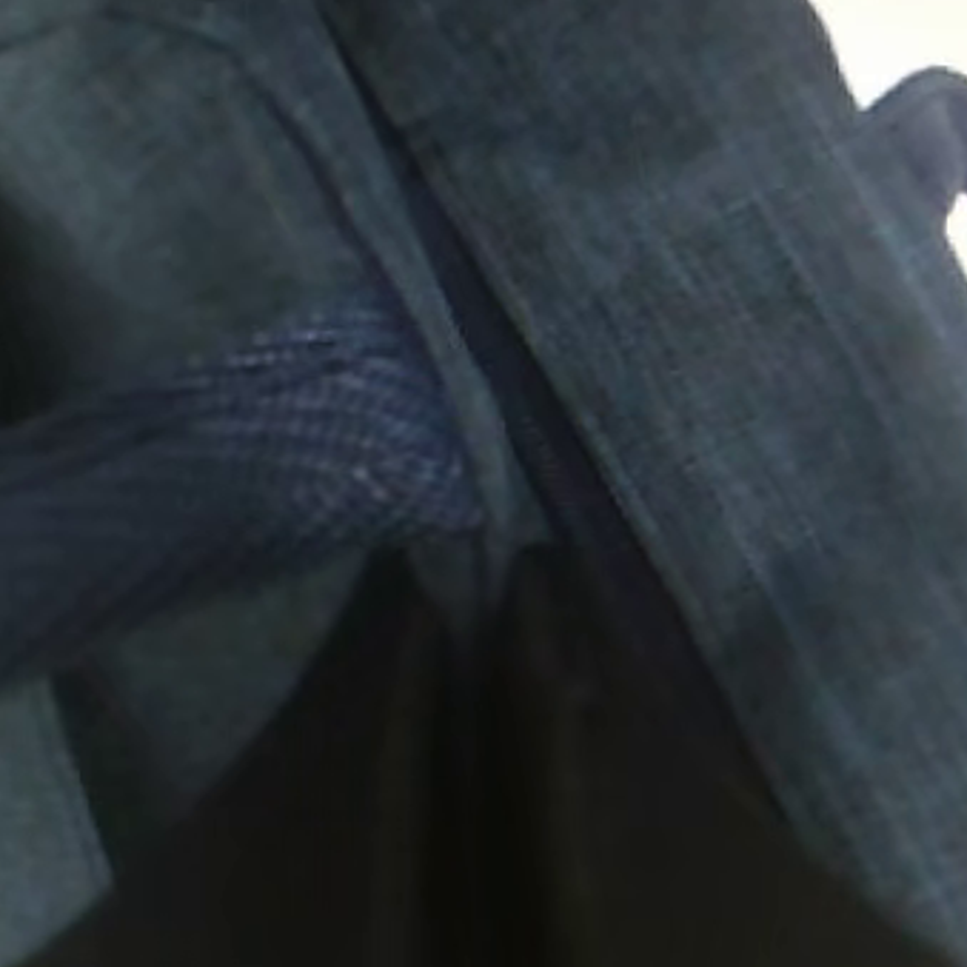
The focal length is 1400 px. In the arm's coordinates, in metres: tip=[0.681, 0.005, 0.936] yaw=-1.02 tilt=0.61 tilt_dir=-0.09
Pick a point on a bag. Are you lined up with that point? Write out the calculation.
Bag: at (360, 469)
Where the gripper would land, going straight down: (131, 524)
Error right in the picture ≈ -0.012 m (measured in the arm's xy plane; from this camera angle, the point appears right of the landing spot)
Error up in the picture ≈ 0.015 m
Picture right, in the arm's axes = (cos(yaw), sin(yaw)) = (cos(-1.02), sin(-1.02)) = (0.523, -0.852)
Picture up, in the arm's axes = (-sin(yaw), cos(yaw)) = (0.852, 0.523)
Move = error right · picture right + error up · picture up = -0.012 · (0.523, -0.852) + 0.015 · (0.852, 0.523) = (0.007, 0.018) m
New position = tip + move = (0.681, 0.005) + (0.007, 0.018) = (0.688, 0.023) m
Distance to move = √(0.007² + 0.018²) = 0.019 m
Lined up (within 0.02 m)? 0.019 < 0.02, so yes
